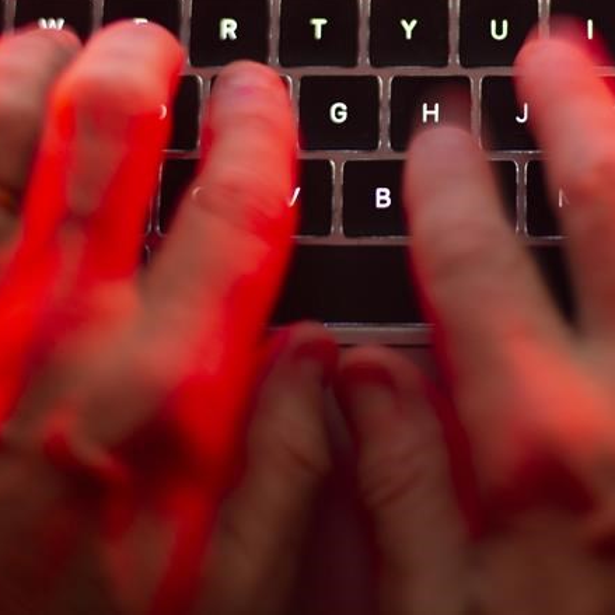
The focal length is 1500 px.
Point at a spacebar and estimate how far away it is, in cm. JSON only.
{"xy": [376, 283], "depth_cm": 30.5}
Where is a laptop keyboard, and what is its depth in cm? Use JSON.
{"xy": [460, 18], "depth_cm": 31.8}
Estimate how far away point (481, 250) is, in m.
0.282
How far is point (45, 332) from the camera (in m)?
0.277
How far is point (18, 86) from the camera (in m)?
0.296
